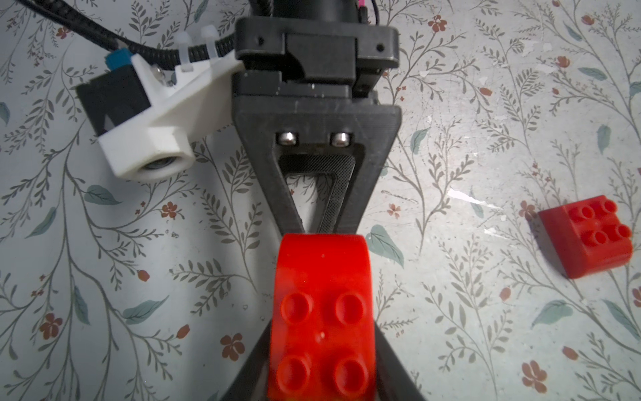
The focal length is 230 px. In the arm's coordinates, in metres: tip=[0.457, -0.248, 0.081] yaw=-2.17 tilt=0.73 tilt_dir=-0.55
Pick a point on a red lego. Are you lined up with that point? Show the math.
Red lego: at (323, 312)
Going straight down, the gripper lands at: (319, 327)
Error right in the image ≈ 0.003 m
Error up in the image ≈ 0.010 m
Image right, in the arm's axes = (cos(yaw), sin(yaw)) = (cos(-2.17), sin(-2.17)) = (-0.564, -0.826)
Image up, in the arm's axes = (-sin(yaw), cos(yaw)) = (0.826, -0.564)
Move = error right × image right + error up × image up = 0.003 × (-0.564, -0.826) + 0.010 × (0.826, -0.564) = (0.007, -0.008) m
Goal = tip + move = (0.457, -0.248) + (0.007, -0.008) = (0.464, -0.256) m
Length of the move = √(0.007² + (-0.008)²) = 0.011 m
Lined up (within 0.02 m)? 0.011 < 0.02, so yes
